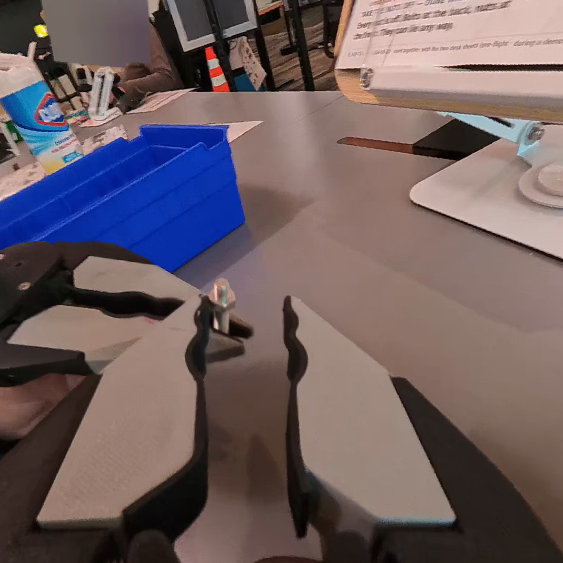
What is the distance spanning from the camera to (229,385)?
26.2 centimetres

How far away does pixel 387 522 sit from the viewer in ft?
0.195

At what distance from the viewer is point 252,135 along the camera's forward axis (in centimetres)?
72.9

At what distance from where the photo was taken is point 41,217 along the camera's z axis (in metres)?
0.475

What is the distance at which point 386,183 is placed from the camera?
442 mm

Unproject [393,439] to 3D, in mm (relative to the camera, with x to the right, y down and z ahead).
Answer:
(22, 32, 76)

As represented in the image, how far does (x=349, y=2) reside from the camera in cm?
35.0

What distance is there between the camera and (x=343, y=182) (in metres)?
0.471

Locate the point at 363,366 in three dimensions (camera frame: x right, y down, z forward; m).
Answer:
(0.021, 0.023, 0.098)

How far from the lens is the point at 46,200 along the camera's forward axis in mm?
482

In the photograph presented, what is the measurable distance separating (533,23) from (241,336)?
22.0cm

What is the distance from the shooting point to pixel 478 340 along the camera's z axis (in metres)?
0.242

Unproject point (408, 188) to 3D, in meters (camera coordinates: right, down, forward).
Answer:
(0.125, -0.088, 0.417)
